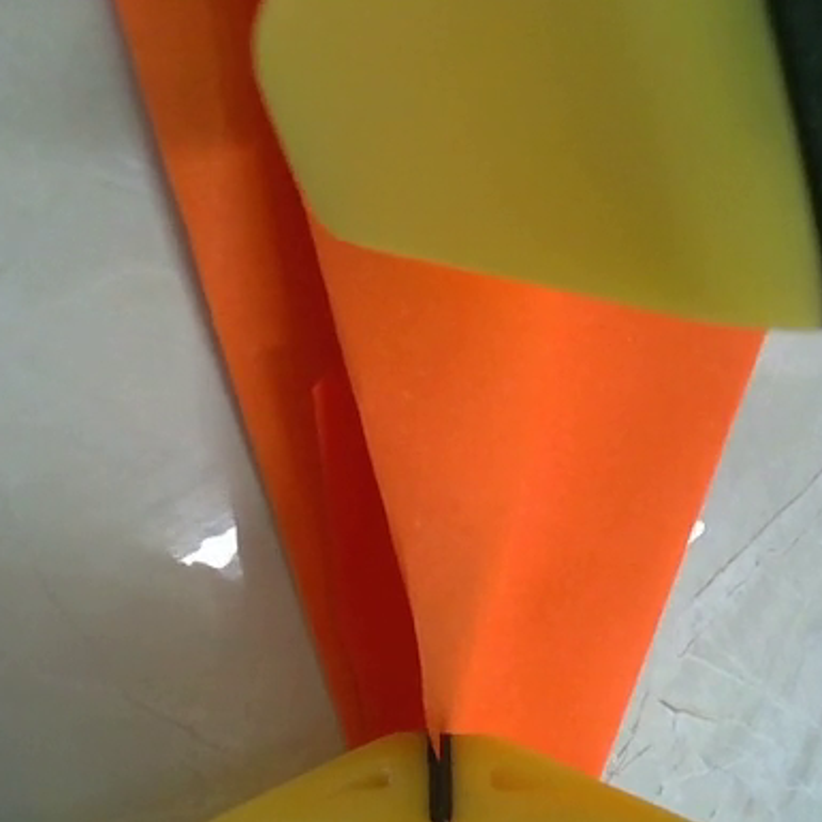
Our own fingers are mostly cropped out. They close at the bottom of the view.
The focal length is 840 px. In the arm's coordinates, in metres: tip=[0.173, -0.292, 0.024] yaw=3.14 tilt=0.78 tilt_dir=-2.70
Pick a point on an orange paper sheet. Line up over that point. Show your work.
Orange paper sheet: pixel (498, 443)
Where the gripper would land: (388, 752)
Offset right in the image ≈ 0.012 m
Offset up in the image ≈ 0.037 m
Image right, in the arm's axes = (cos(yaw), sin(yaw)) = (cos(3.14), sin(3.14)) = (-1.000, 0.002)
Image up, in the arm's axes = (-sin(yaw), cos(yaw)) = (-0.002, -1.000)
Move = offset right × image right + offset up × image up = 0.012 × (-1.000, 0.002) + 0.037 × (-0.002, -1.000) = (-0.012, -0.037) m
New position = tip + move = (0.173, -0.292) + (-0.012, -0.037) = (0.161, -0.329) m
Distance to move = √((-0.012)² + (-0.037)²) = 0.039 m
Lined up already (within 0.02 m)? 0.039 ≥ 0.02, so no
